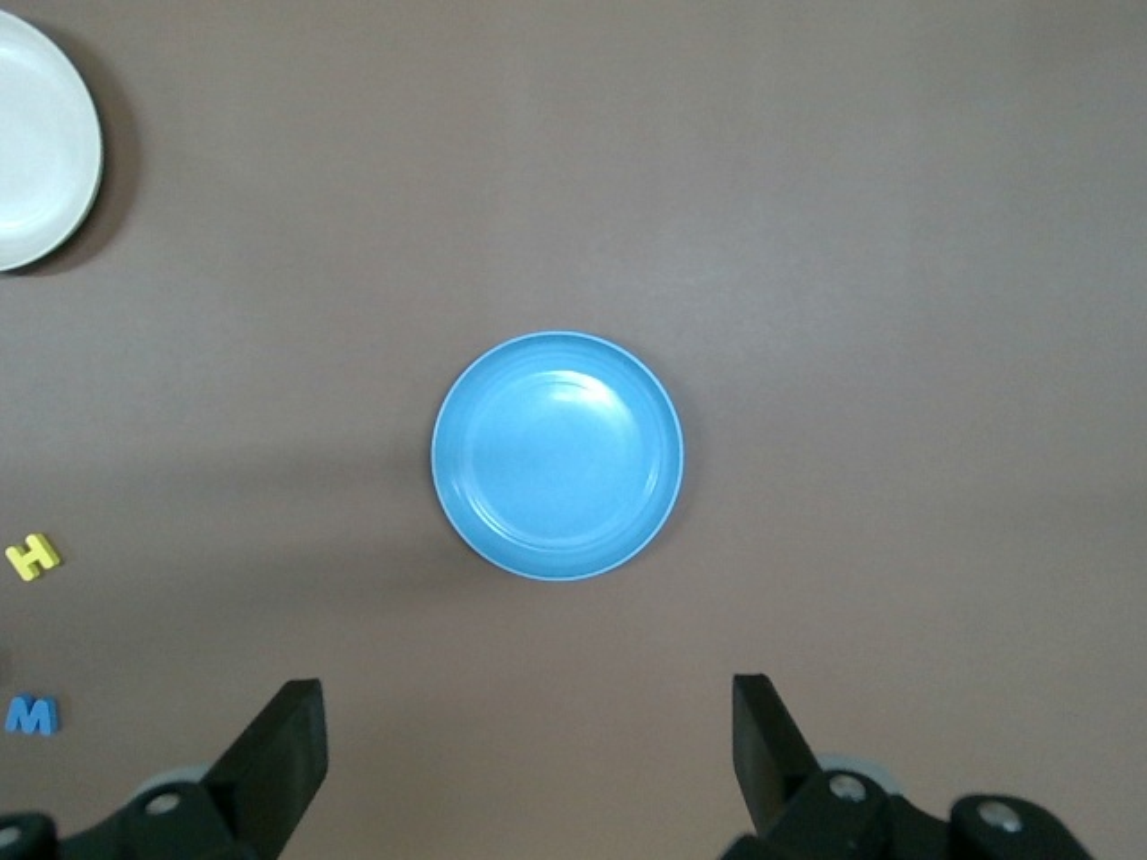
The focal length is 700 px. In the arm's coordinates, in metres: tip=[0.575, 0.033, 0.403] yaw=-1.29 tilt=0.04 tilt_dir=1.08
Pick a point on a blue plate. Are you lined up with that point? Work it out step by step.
Blue plate: pixel (560, 447)
Going straight down, the gripper lands at: (574, 464)
Gap right in the image ≈ -0.012 m
Gap up in the image ≈ 0.014 m
Image right, in the arm's axes = (cos(yaw), sin(yaw)) = (cos(-1.29), sin(-1.29)) = (0.277, -0.961)
Image up, in the arm's axes = (-sin(yaw), cos(yaw)) = (0.961, 0.277)
Move = gap right × image right + gap up × image up = -0.012 × (0.277, -0.961) + 0.014 × (0.961, 0.277) = (0.010, 0.015) m
Target = tip + move = (0.575, 0.033) + (0.010, 0.015) = (0.585, 0.048) m
Length of the move = √(0.010² + 0.015²) = 0.018 m
Lined up (within 0.02 m)? 0.018 < 0.02, so yes
